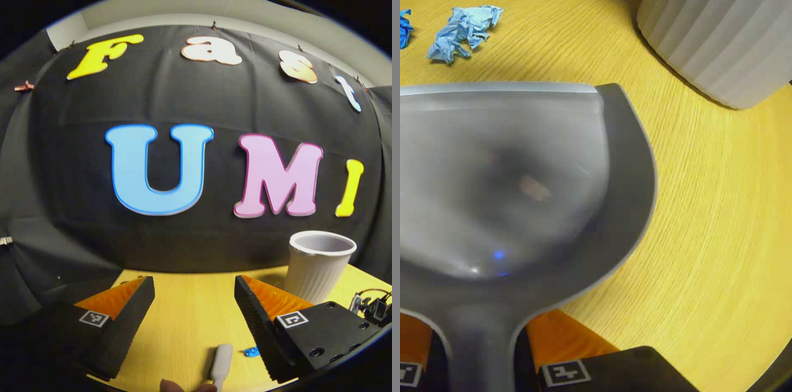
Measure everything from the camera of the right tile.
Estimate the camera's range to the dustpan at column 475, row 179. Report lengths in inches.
5.9 inches.
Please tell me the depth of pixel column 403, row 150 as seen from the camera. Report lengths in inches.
5.2 inches.
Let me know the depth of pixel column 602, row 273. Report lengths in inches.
5.2 inches.
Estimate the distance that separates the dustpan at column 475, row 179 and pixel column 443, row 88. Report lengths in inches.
2.8 inches.
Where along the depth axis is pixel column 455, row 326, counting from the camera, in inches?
3.6 inches.
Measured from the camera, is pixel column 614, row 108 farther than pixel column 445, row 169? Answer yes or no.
Yes.
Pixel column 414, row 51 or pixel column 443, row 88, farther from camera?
Pixel column 414, row 51.
